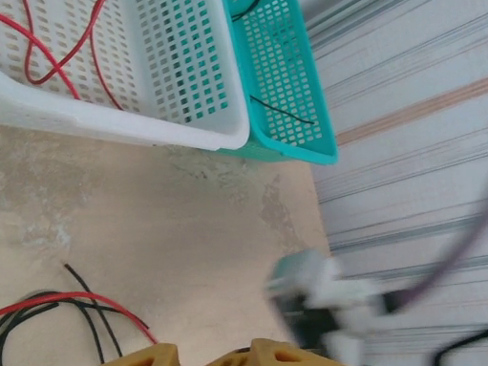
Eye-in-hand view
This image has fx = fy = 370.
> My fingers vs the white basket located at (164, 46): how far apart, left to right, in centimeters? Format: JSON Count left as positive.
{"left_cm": 5.1}
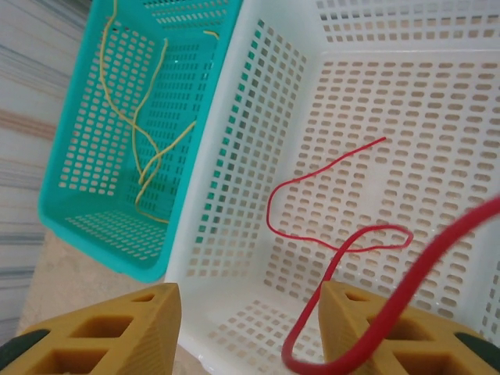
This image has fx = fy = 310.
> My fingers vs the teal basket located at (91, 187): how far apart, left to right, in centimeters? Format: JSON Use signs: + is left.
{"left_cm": 23.9}
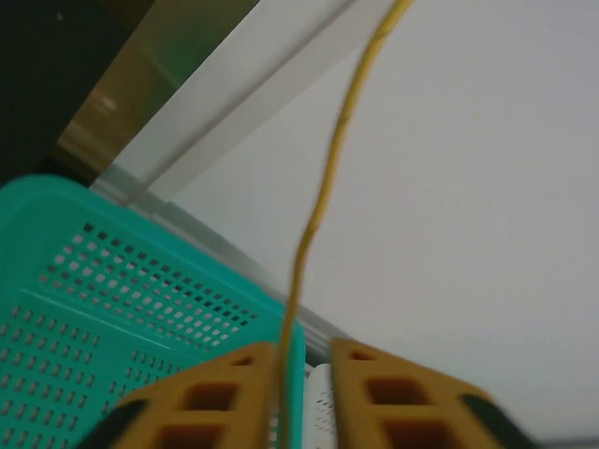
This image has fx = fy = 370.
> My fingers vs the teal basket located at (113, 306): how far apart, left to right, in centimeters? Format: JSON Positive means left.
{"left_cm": 15.6}
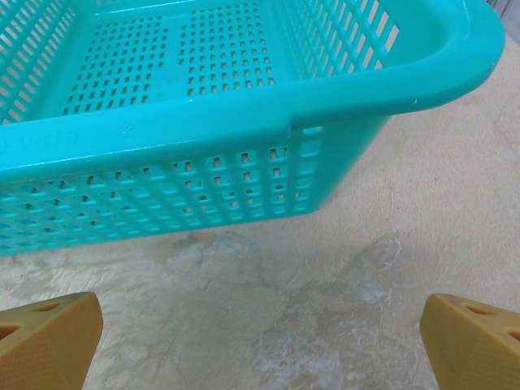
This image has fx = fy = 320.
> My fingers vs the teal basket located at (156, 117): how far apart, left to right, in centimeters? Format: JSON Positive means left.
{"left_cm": 2.4}
